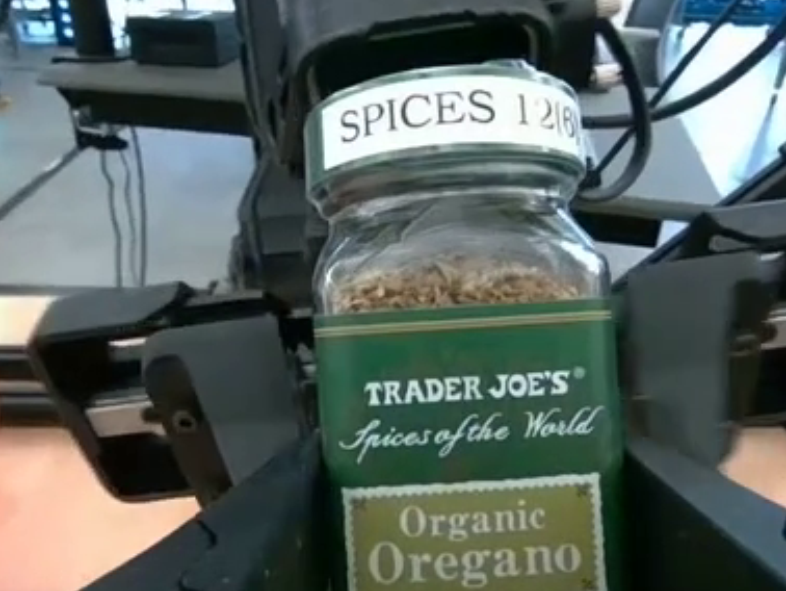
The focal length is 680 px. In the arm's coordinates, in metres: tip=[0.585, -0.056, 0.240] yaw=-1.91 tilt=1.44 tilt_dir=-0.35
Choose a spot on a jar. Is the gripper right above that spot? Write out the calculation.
Jar: pixel (448, 159)
Going straight down, the gripper lands at: (462, 453)
Error right in the picture ≈ -0.006 m
Error up in the picture ≈ -0.002 m
Picture right, in the arm's axes = (cos(yaw), sin(yaw)) = (cos(-1.91), sin(-1.91)) = (-0.333, -0.943)
Picture up, in the arm's axes = (-sin(yaw), cos(yaw)) = (0.943, -0.333)
Move = error right × picture right + error up × picture up = -0.006 × (-0.333, -0.943) + (-0.002) × (0.943, -0.333) = (0.000, 0.006) m
Target = tip + move = (0.585, -0.056) + (0.000, 0.006) = (0.585, -0.050) m
Distance to move = √(0.000² + 0.006²) = 0.006 m
Lined up (within 0.02 m)? 0.006 < 0.02, so yes
